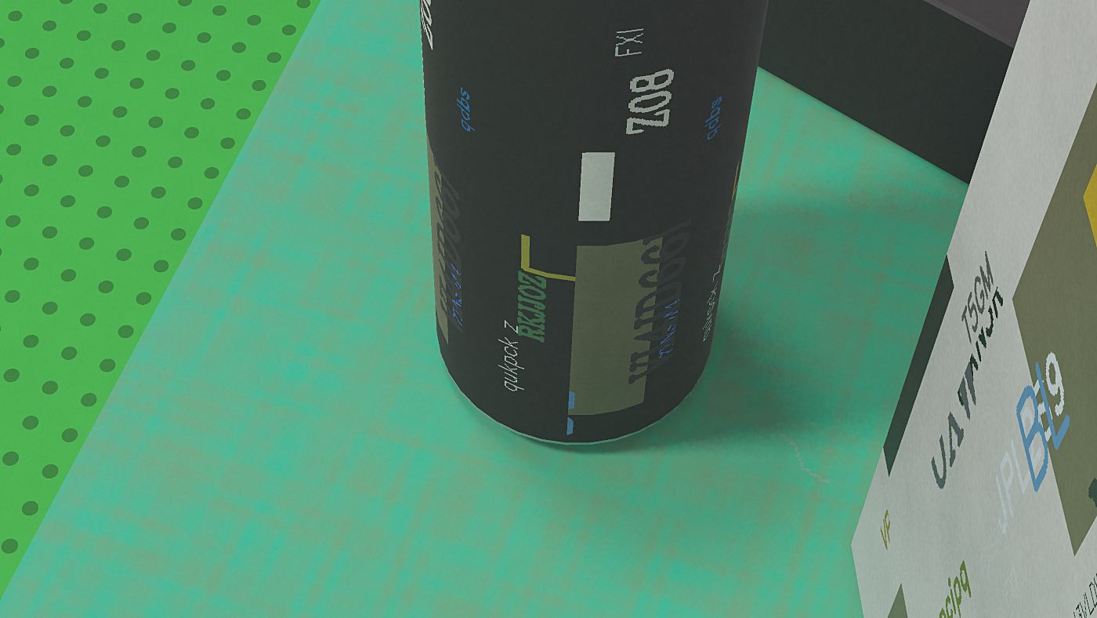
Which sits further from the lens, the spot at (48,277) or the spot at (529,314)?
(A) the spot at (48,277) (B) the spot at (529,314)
(A)
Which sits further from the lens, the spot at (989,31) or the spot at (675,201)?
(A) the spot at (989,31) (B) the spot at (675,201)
(A)
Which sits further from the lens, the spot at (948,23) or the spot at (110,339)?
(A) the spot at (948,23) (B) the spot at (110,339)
(B)
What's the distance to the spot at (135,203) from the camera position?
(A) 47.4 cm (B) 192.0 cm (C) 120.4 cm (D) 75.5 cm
(C)
